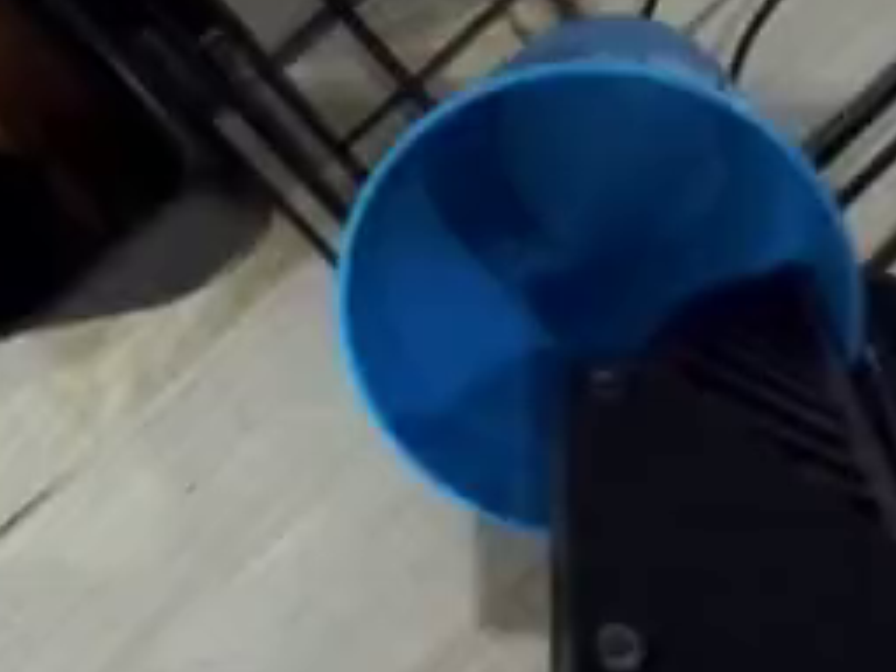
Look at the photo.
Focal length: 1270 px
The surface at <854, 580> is 209 mm above the table.
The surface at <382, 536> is 0 mm above the table.
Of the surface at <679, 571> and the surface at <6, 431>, the surface at <679, 571> is higher.
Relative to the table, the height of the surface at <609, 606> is 207 mm.
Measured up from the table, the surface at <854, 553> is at 207 mm.
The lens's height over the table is 315 mm.
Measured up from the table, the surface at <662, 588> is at 206 mm.
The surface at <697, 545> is 204 mm above the table.
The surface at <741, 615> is 211 mm above the table.
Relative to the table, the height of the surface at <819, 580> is 209 mm.
